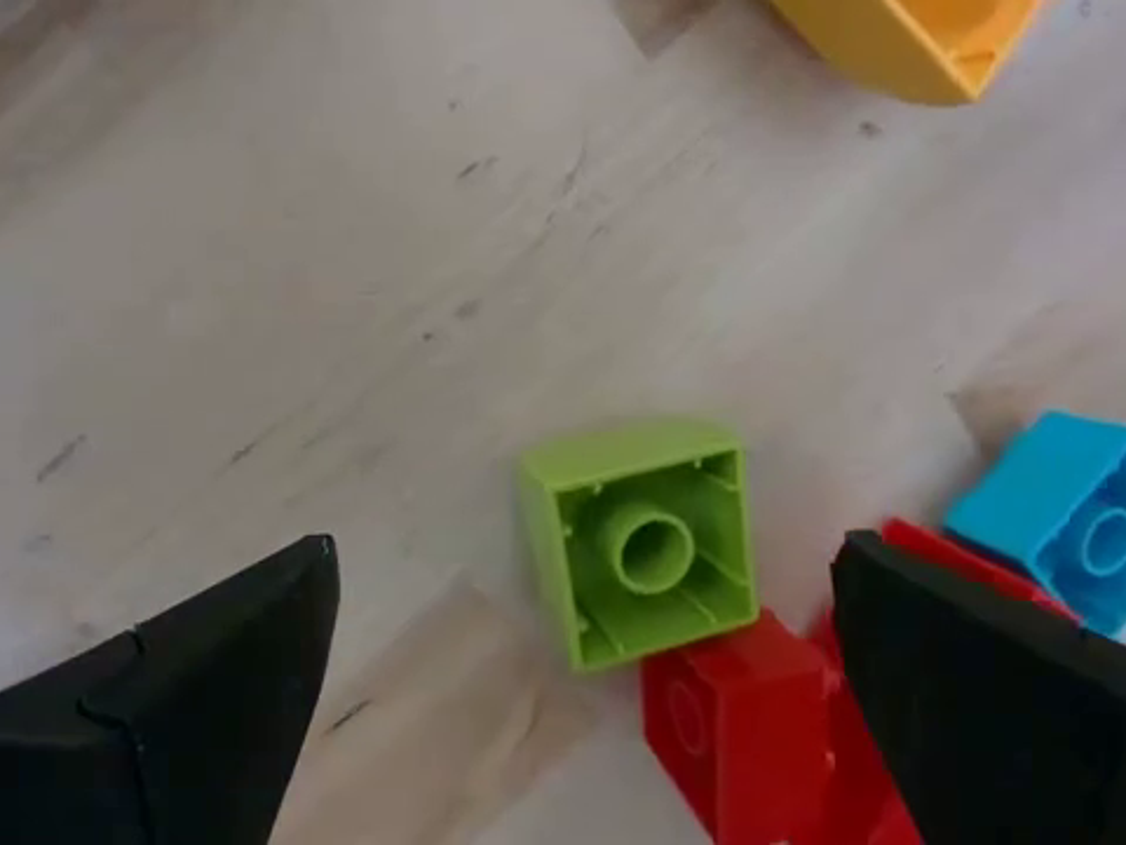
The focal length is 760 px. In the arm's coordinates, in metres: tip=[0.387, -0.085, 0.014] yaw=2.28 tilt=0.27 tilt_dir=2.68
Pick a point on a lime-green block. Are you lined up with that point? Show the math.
Lime-green block: pixel (634, 489)
Going straight down, the gripper lands at: (563, 538)
Error right in the picture ≈ 0.012 m
Error up in the picture ≈ 0.007 m
Picture right, in the arm's axes = (cos(yaw), sin(yaw)) = (cos(2.28), sin(2.28)) = (-0.651, 0.759)
Picture up, in the arm's axes = (-sin(yaw), cos(yaw)) = (-0.759, -0.651)
Move = error right · picture right + error up · picture up = 0.012 · (-0.651, 0.759) + 0.007 · (-0.759, -0.651) = (-0.013, 0.005) m
Goal = tip + move = (0.387, -0.085) + (-0.013, 0.005) = (0.374, -0.080) m
Length of the move = √((-0.013)² + 0.005²) = 0.014 m
Lined up (within 0.02 m)? 0.014 < 0.02, so yes
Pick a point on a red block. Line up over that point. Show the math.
Red block: pixel (733, 688)
Going straight down, the gripper lands at: (563, 538)
Error right in the picture ≈ 0.023 m
Error up in the picture ≈ -0.022 m
Picture right, in the arm's axes = (cos(yaw), sin(yaw)) = (cos(2.28), sin(2.28)) = (-0.651, 0.759)
Picture up, in the arm's axes = (-sin(yaw), cos(yaw)) = (-0.759, -0.651)
Move = error right · picture right + error up · picture up = 0.023 · (-0.651, 0.759) + (-0.022) · (-0.759, -0.651) = (0.002, 0.032) m
Goal = tip + move = (0.387, -0.085) + (0.002, 0.032) = (0.389, -0.053) m
Length of the move = √(0.002² + 0.032²) = 0.032 m
Lined up before the move (within 0.02 m)? 0.032 ≥ 0.02, so no
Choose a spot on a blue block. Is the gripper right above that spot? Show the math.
Blue block: pixel (1077, 508)
Going straight down, the gripper lands at: (563, 538)
Error right in the picture ≈ 0.098 m
Error up in the picture ≈ -0.004 m
Picture right, in the arm's axes = (cos(yaw), sin(yaw)) = (cos(2.28), sin(2.28)) = (-0.651, 0.759)
Picture up, in the arm's axes = (-sin(yaw), cos(yaw)) = (-0.759, -0.651)
Move = error right · picture right + error up · picture up = 0.098 · (-0.651, 0.759) + (-0.004) · (-0.759, -0.651) = (-0.061, 0.077) m
Goal = tip + move = (0.387, -0.085) + (-0.061, 0.077) = (0.326, -0.008) m
Length of the move = √((-0.061)² + 0.077²) = 0.098 m
Lined up (within 0.02 m)? 0.098 ≥ 0.02, so no
